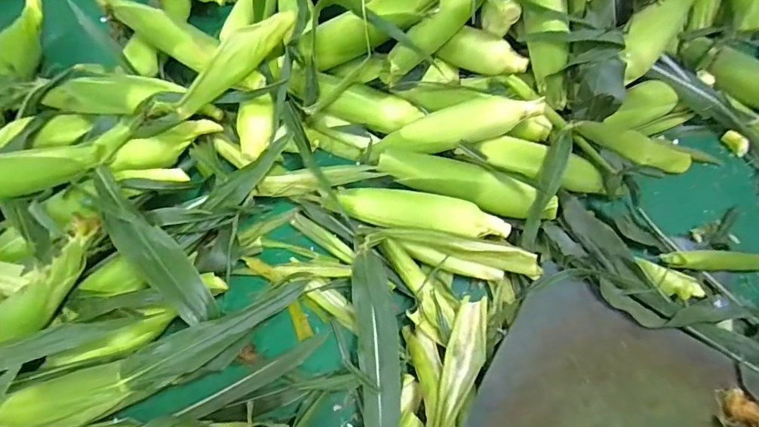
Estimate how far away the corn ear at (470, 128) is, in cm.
59.8
